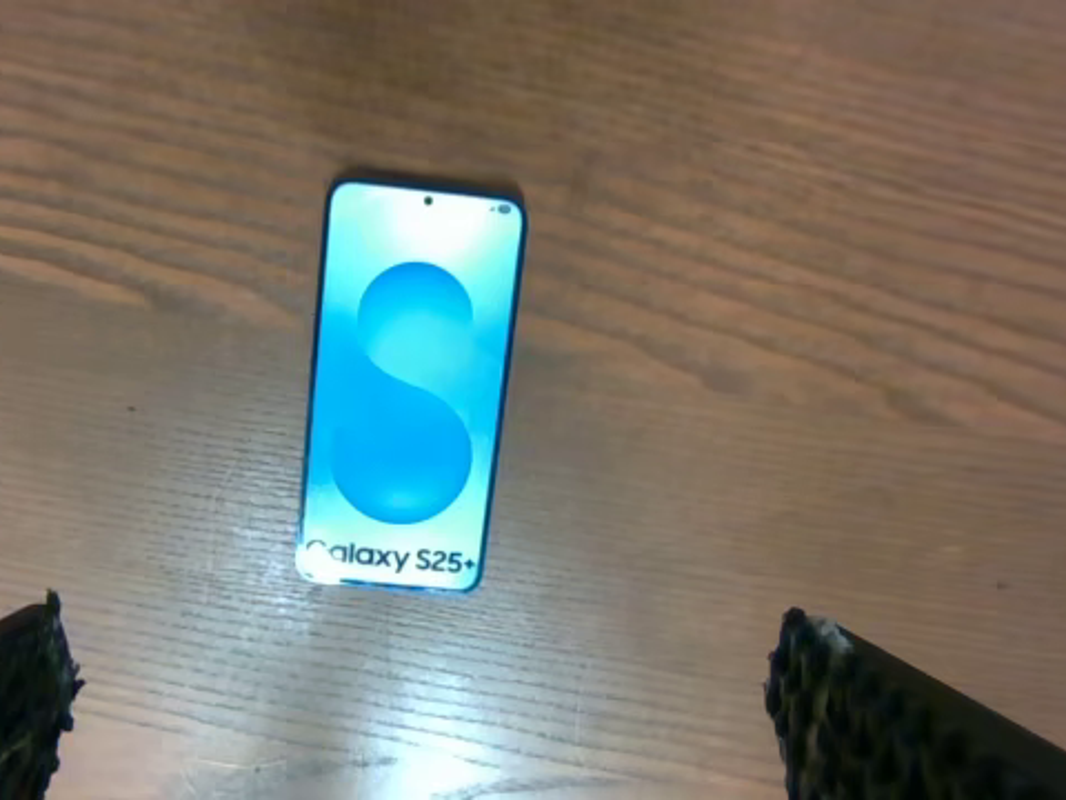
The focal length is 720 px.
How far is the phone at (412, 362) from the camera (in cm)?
28.1
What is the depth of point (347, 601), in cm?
30.1
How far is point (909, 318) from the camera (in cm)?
29.3
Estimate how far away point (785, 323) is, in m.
0.290
